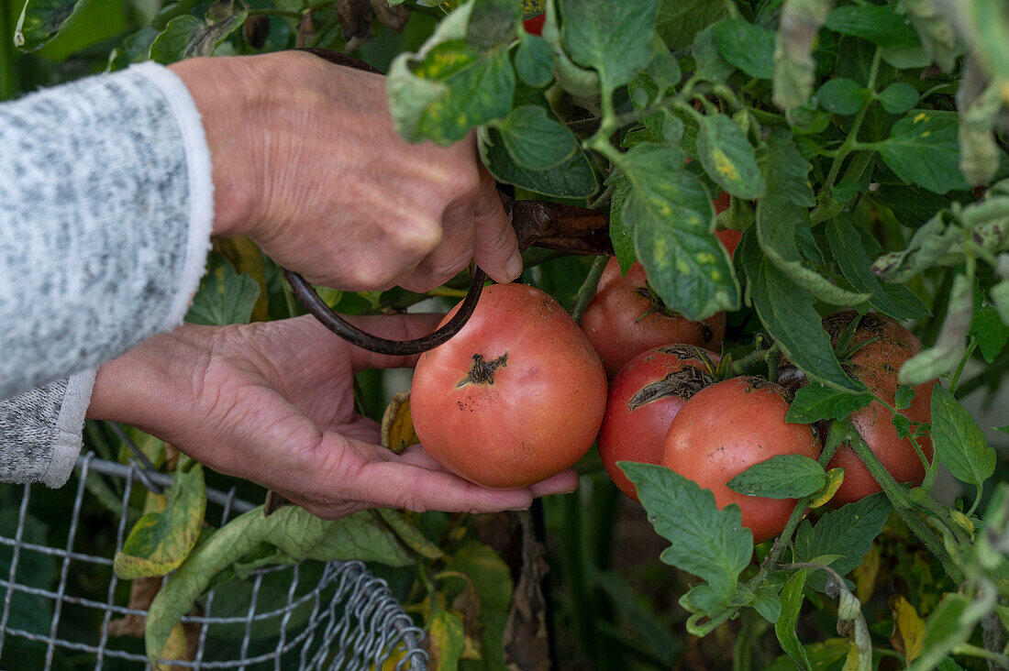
the tomato cluster depth (from camera):
0.48 m.
the ripe red tomato at [511, 391] observed depth:
0.48 m.
the white sweater cuff trim at [194, 183] depth from viewpoint:
0.40 m.
the spot at [154, 253] depth from viewpoint:
0.40 m.
distance the tomato cluster at [649, 398] to the ripe red tomato at [511, 391]:
0.06 m.
the spot at [956, 420] distance from viewpoint:
0.41 m.
camera depth of the spot at [94, 335]:
0.40 m.
measured depth of the spot at [723, 442]:
0.44 m.
